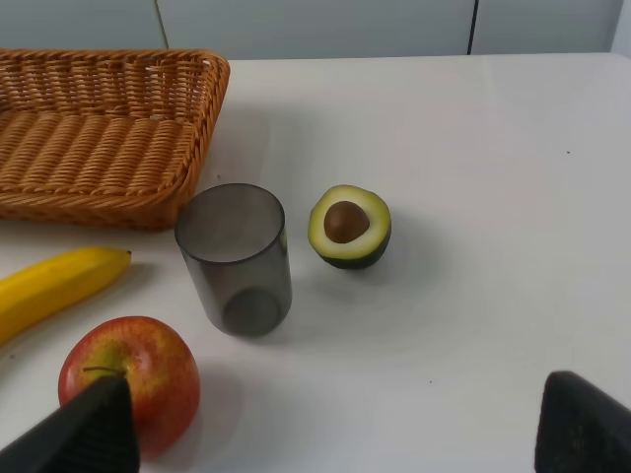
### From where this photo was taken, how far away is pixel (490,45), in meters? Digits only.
0.76

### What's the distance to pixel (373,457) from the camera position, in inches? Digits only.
14

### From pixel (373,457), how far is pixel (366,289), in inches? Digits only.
5

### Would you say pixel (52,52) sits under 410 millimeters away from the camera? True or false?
false

